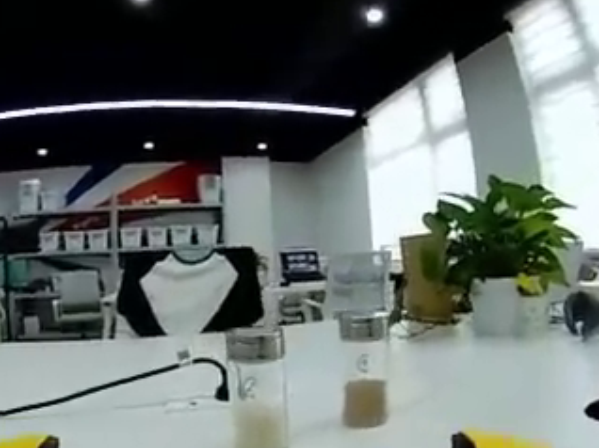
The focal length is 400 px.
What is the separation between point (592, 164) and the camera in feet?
6.33

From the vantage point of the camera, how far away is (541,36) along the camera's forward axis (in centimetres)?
216.5

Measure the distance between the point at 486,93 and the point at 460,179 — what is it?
762 mm

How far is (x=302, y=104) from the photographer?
4085mm

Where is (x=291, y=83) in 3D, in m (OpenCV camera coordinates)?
(-0.069, -1.542, 4.167)

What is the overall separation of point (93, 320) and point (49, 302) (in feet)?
2.54

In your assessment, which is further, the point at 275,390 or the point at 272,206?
the point at 272,206

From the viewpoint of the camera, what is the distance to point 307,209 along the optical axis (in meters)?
5.74

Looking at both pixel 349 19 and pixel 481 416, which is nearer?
pixel 481 416

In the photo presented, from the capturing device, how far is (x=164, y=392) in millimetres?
522

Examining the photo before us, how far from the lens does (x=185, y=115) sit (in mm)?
4750

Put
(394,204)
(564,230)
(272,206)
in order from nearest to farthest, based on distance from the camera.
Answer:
(564,230) → (394,204) → (272,206)

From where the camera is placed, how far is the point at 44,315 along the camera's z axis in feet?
13.20

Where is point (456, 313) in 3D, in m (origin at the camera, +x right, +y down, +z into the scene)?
(0.462, 0.248, 1.070)

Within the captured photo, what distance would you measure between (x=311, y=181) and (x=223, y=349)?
202.32 inches

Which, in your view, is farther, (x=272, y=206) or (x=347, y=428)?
(x=272, y=206)

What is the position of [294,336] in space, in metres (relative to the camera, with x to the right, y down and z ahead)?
(-0.010, 0.290, 1.001)

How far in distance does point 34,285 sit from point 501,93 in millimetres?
5497

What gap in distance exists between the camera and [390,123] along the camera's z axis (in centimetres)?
405.5

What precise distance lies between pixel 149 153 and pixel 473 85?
4.21m

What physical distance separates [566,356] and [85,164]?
555.9 cm

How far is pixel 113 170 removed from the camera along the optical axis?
500.4 cm

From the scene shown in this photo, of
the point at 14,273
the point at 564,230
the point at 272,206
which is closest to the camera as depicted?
the point at 564,230
